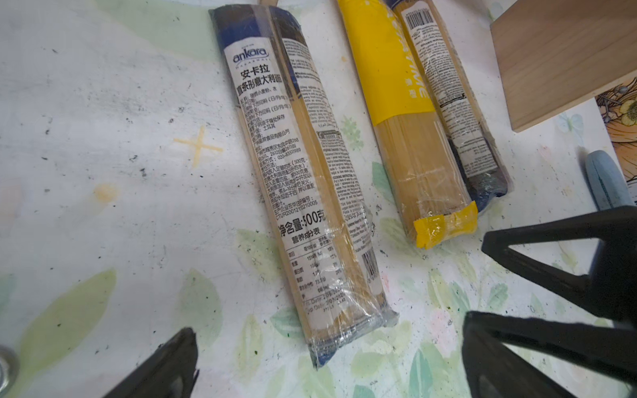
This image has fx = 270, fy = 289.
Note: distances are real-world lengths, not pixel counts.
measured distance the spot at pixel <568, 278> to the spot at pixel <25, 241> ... 32.7 centimetres
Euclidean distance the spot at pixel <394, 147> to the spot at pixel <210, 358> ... 21.8 centimetres
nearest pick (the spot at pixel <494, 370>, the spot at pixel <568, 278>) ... the spot at pixel <494, 370>
